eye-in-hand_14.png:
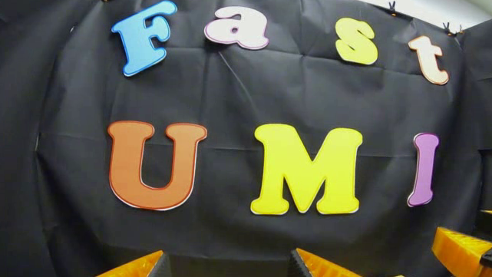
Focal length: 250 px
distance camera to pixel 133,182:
65.3 centimeters
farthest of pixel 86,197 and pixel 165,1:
pixel 165,1
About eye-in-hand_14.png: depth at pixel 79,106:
68.2 centimeters
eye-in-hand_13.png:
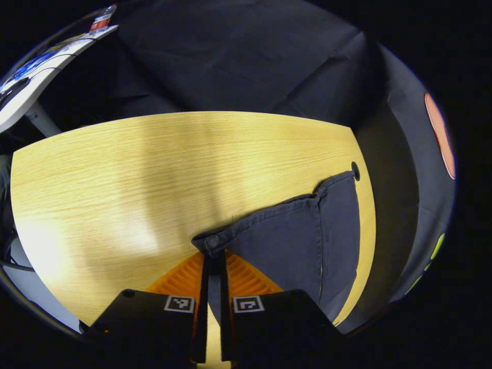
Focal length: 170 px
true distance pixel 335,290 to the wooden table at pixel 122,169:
40.4 centimeters
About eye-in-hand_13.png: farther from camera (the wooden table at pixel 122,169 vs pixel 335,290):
pixel 335,290
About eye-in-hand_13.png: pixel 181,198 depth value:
13.4 centimeters
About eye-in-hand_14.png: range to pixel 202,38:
79.1 centimeters
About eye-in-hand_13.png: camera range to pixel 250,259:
15.1 centimeters
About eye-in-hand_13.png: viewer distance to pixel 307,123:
26.2 centimeters
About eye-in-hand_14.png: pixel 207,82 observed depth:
75.1 centimeters
